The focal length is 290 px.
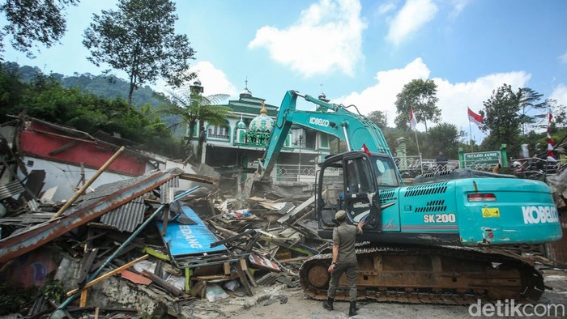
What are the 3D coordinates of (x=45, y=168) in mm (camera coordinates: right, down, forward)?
(-8356, 327, 10172)

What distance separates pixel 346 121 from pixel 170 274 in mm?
5421

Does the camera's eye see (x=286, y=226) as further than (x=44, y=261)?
Yes

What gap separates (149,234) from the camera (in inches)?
265

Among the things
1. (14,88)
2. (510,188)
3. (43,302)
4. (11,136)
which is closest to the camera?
(510,188)

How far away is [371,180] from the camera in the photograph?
5348mm

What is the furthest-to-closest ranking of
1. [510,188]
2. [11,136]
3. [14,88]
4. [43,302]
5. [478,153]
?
[478,153]
[14,88]
[11,136]
[43,302]
[510,188]

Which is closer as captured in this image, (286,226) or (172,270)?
(172,270)

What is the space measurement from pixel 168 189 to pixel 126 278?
2196 mm

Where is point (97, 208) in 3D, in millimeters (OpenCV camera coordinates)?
(-3806, 1003, 5926)

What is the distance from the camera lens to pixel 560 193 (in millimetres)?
7789

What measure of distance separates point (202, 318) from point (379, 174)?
13.2ft

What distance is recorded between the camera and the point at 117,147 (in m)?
12.3

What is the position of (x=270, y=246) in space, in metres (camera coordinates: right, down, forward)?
(-0.40, 2.61, 8.67)

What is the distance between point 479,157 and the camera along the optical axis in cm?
1515

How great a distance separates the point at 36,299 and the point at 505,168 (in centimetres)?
1688

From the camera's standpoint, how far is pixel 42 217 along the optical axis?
21.2ft

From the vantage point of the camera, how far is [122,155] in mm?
12422

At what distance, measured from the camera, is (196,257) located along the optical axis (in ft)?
19.8

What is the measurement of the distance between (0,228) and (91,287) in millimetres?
2724

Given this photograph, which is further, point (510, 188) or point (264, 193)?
point (264, 193)

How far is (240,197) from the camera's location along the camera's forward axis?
41.7 ft

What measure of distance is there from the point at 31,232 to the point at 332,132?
6887 mm
